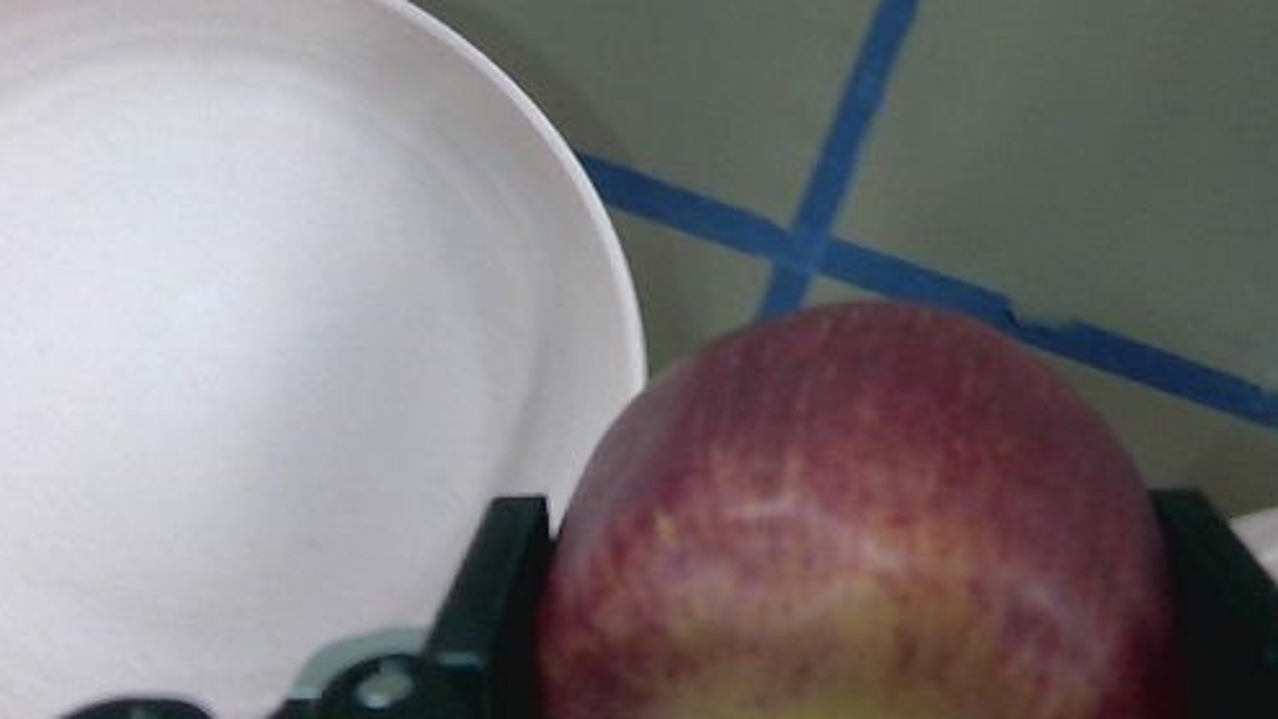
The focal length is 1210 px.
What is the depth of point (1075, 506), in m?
0.130
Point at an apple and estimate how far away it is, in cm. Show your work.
Location: (856, 614)
Endpoints: (547, 592), (1168, 592)
Size in the image = 1168 - 547 = 621 px
Real size ≈ 6.7 cm
Distance = focal length · real size / size in the image = 1210 · 6.7 / 621 = 13.1 cm
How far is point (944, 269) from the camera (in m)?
0.295
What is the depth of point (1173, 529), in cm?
14.0
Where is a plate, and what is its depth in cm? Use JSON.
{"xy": [274, 292], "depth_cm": 27.6}
